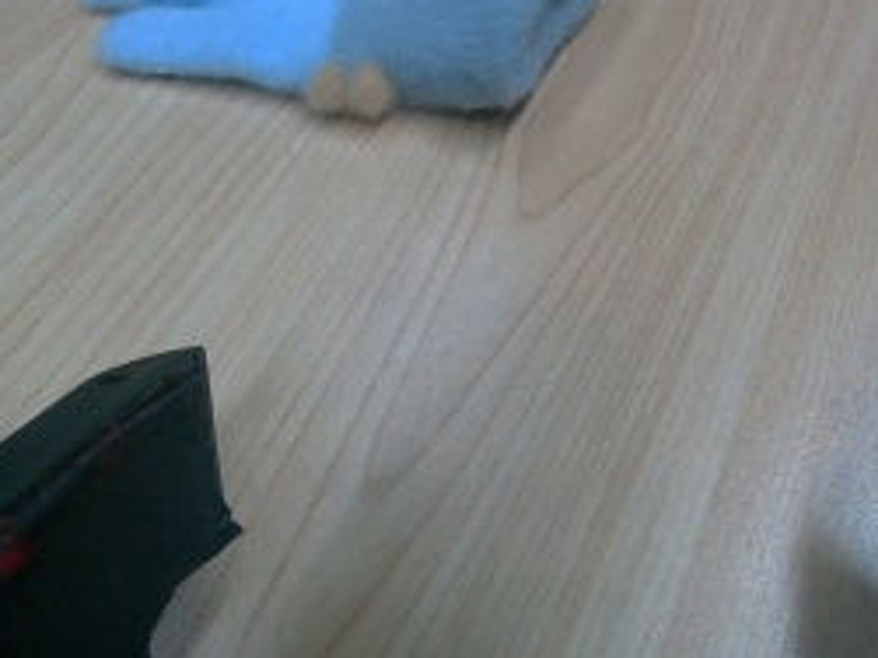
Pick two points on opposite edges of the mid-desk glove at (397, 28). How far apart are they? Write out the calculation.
Real size ≈ 11.0 cm
Edges: (103, 28), (578, 28)
Size in pixels = 578 - 103 = 475 px
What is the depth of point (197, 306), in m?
0.137
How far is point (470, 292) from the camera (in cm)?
13.5
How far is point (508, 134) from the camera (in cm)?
15.6
